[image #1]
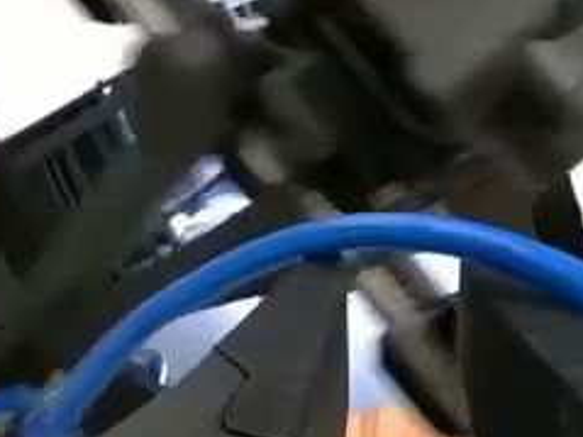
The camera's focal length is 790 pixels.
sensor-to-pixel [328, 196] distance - 19 cm
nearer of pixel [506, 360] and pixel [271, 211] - Pixel [506, 360]
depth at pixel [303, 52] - 18 cm
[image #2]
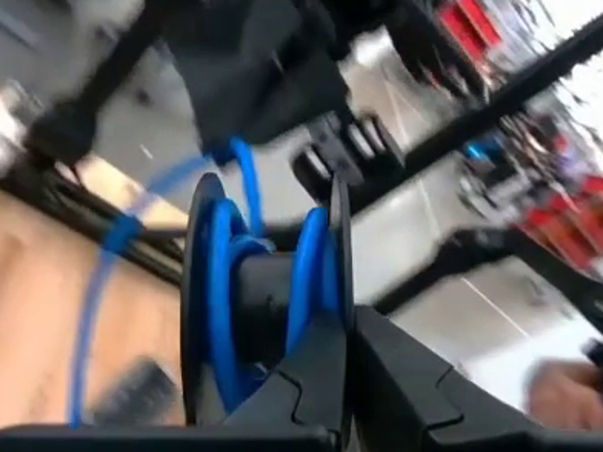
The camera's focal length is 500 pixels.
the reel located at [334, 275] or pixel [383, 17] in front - The reel located at [334, 275]
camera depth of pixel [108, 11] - 263 cm
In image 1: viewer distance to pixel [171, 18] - 19 cm
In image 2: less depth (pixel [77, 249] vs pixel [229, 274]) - Pixel [229, 274]
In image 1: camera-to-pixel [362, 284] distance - 20 cm
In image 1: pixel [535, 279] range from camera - 9 cm
